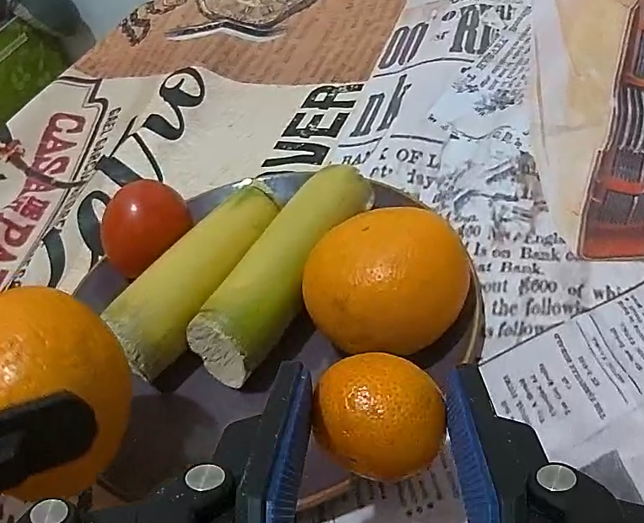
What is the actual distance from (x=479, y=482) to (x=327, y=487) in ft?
0.269

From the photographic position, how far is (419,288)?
171mm

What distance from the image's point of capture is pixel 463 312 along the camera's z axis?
0.195 m

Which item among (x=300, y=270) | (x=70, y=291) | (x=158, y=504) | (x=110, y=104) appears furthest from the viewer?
(x=110, y=104)

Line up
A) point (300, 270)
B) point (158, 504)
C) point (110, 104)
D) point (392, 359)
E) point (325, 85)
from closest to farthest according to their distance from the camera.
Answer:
point (158, 504) < point (392, 359) < point (300, 270) < point (325, 85) < point (110, 104)

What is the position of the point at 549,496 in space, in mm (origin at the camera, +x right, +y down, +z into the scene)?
(35, 37, 70)

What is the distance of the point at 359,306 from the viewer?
0.175 meters

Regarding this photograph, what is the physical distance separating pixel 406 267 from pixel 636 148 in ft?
0.528

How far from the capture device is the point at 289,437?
93 mm

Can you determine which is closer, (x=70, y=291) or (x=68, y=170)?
(x=70, y=291)

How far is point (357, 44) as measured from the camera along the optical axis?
0.390 m

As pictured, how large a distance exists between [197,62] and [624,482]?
0.411 meters

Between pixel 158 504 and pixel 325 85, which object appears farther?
pixel 325 85

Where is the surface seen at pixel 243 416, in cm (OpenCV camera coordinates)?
(-3.1, 6.0, 19.5)

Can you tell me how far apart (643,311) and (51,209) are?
391mm

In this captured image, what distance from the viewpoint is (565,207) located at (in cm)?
22.4

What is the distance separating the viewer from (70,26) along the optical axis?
52.43 inches

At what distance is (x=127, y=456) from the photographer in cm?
19.5

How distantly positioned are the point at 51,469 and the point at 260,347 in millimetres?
95

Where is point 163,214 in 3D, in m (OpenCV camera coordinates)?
(-0.075, -0.022, 0.238)

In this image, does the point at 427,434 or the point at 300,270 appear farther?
the point at 300,270

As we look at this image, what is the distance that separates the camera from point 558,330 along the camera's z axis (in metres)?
0.183

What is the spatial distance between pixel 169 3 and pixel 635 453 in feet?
1.758
